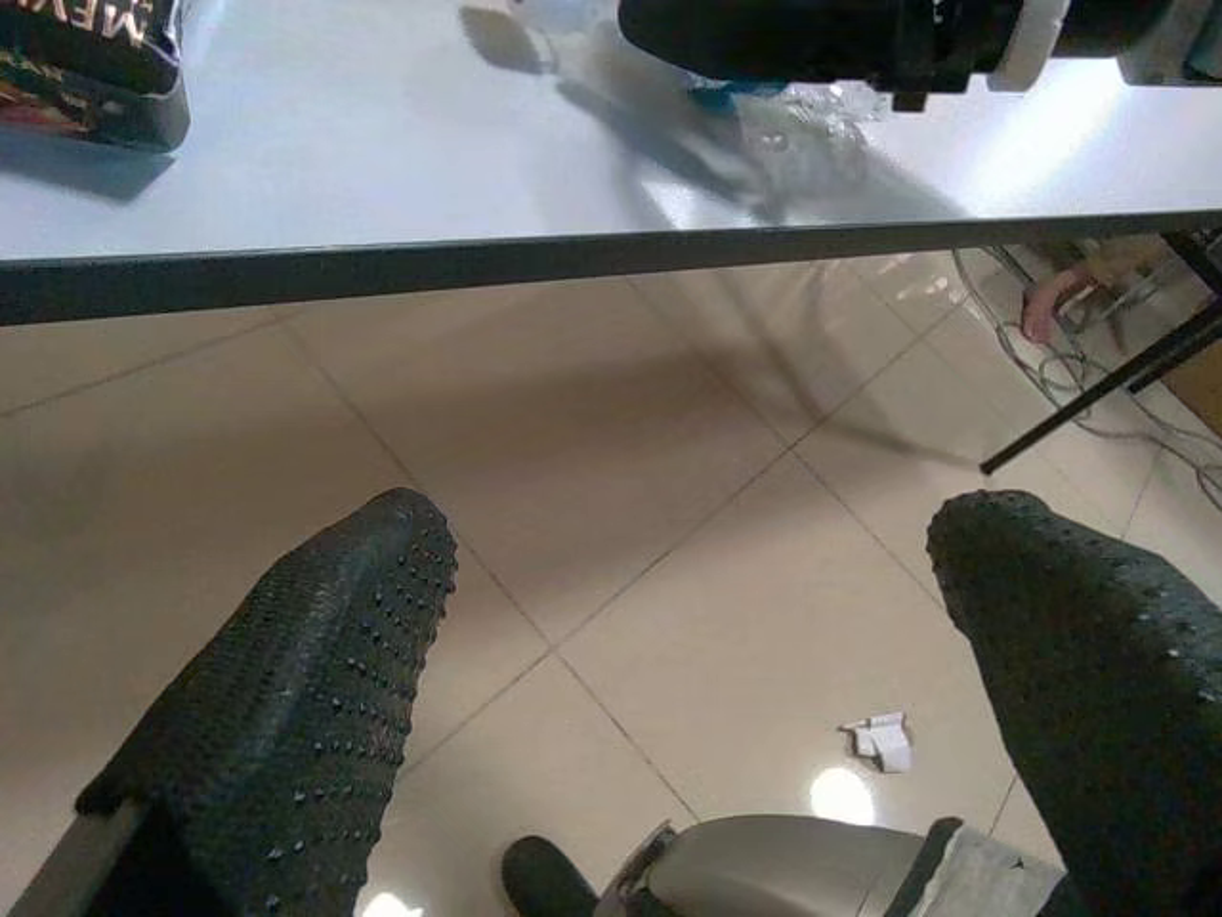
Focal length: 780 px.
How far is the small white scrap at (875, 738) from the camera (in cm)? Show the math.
Actual size ≈ 6.8 cm
Opposite edges: (870, 717), (884, 772)
Apparent size = √((884 - 870)² + (772 - 717)²) = 57 px
Distance = focal length · actual size / apparent size = 780 · 6.8 / 57 = 93.1 cm
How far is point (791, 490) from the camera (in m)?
1.160
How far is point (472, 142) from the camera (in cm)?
18.6
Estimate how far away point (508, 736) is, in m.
0.811
